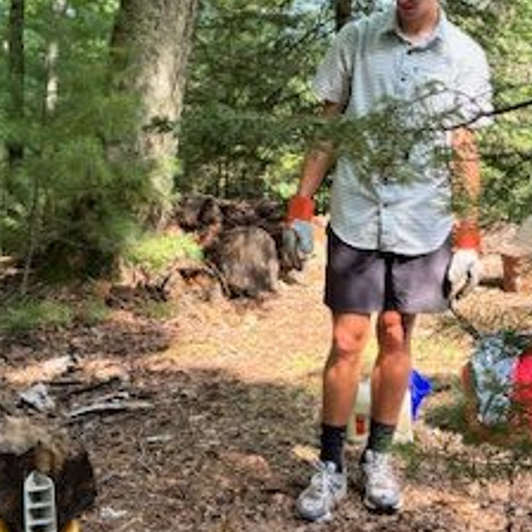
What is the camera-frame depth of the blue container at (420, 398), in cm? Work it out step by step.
Edge pixels: (423, 373), (415, 420)
Actual span across the line of sight: about 24.8 cm
Apparent span = sqrt((423 - 415)^2 + (420 - 373)^2) = 48 px
Focal length: about 970 px
Depth = focal length * actual span / apparent span = 970 * 24.8 / 48 = 501.2 cm
